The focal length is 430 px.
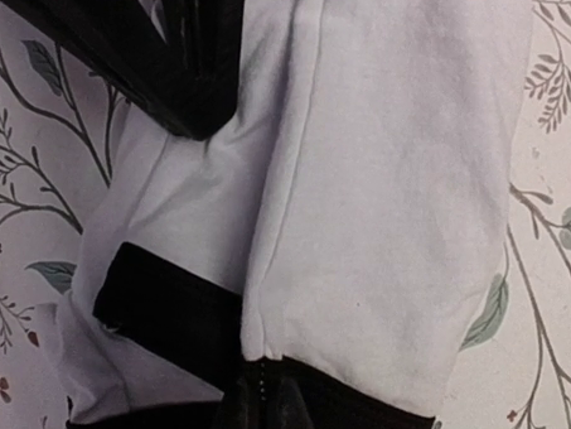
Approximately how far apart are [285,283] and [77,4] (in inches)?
2.80

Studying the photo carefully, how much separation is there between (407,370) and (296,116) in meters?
0.07

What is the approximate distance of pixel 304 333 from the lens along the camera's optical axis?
95mm

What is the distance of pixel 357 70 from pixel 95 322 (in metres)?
0.10

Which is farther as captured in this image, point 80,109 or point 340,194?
point 80,109

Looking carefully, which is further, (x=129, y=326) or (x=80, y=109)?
(x=80, y=109)

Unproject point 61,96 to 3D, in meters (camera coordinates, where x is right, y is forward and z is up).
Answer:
(-0.076, 0.128, 0.039)

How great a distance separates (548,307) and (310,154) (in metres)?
0.10

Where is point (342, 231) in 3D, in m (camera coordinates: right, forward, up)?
(0.013, 0.098, -0.004)

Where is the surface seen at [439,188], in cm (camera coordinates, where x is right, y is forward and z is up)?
(3.6, 9.7, 0.6)

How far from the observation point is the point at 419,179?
97 mm

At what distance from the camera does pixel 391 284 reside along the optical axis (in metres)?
0.10

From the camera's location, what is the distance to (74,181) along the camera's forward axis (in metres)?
0.13

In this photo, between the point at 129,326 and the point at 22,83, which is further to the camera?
the point at 22,83

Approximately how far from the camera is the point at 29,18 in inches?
2.98

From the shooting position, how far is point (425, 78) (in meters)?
0.10

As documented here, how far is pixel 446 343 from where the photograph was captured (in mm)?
98

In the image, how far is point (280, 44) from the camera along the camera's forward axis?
106 millimetres

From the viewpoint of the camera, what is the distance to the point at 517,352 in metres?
0.12

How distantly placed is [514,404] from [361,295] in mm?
83

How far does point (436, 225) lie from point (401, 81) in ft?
0.12
